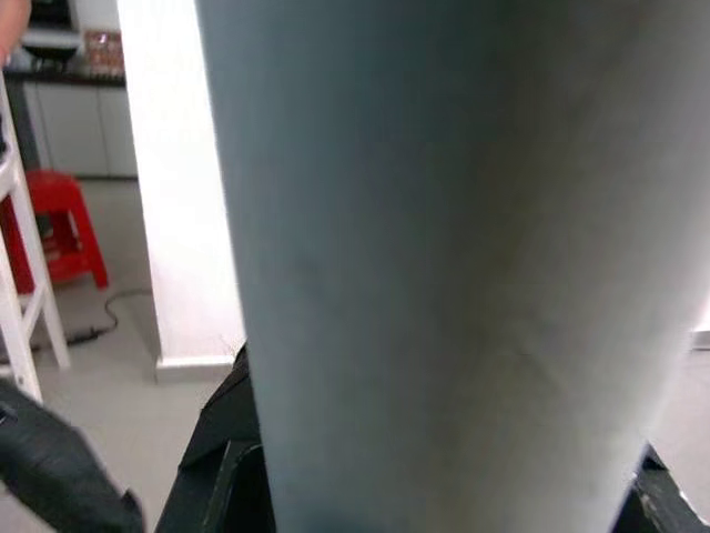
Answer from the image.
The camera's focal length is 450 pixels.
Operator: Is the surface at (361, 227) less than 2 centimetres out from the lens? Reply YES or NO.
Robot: NO
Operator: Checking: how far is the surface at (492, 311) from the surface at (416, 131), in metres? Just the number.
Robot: 0.019
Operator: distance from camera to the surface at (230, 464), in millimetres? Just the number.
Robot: 61
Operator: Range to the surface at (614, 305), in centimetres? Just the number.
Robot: 4.5
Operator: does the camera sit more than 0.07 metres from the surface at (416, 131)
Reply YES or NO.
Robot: NO
